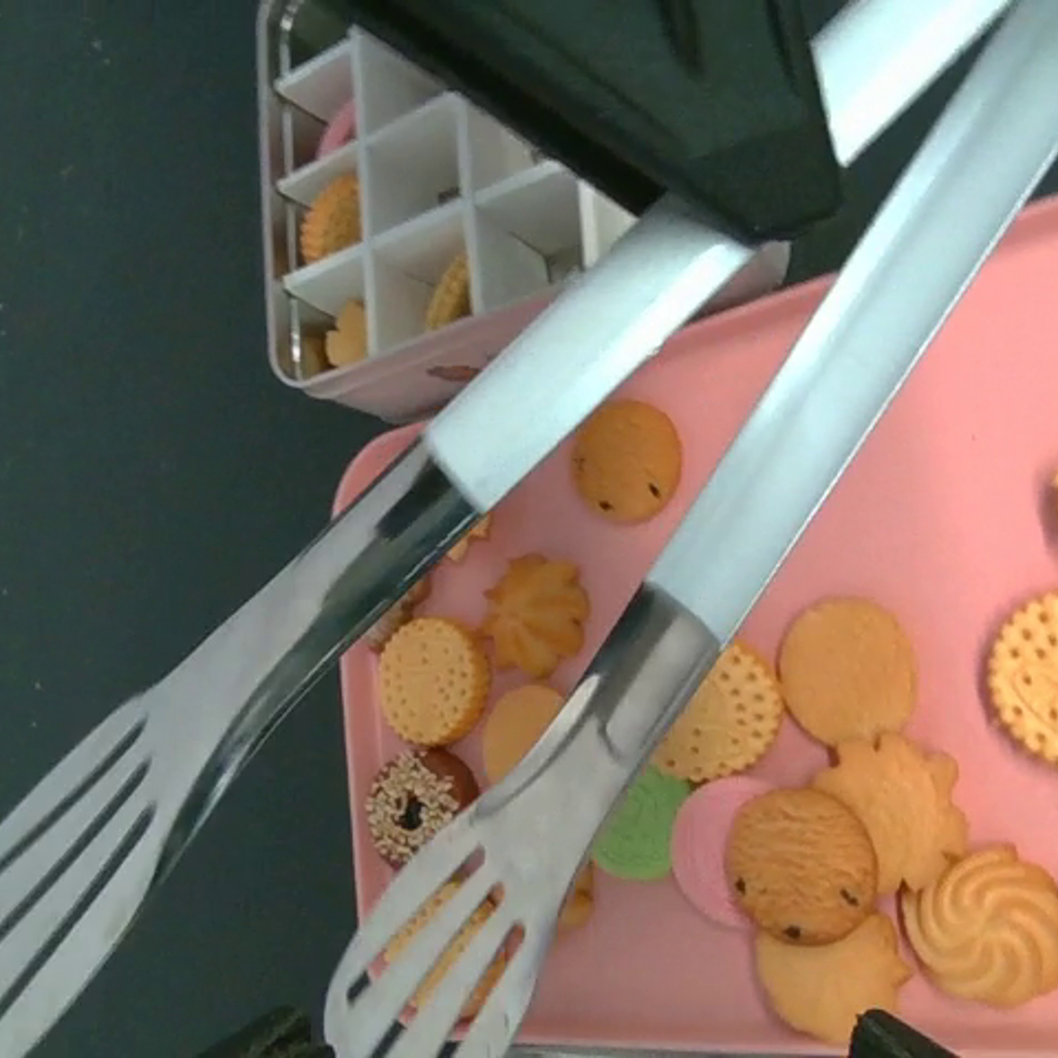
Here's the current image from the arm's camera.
How wide is the speckled biscuit @ (799,854) where the fingers would close on it? Reply in plain English.
The speckled biscuit @ (799,854) measures 1.6 inches across.
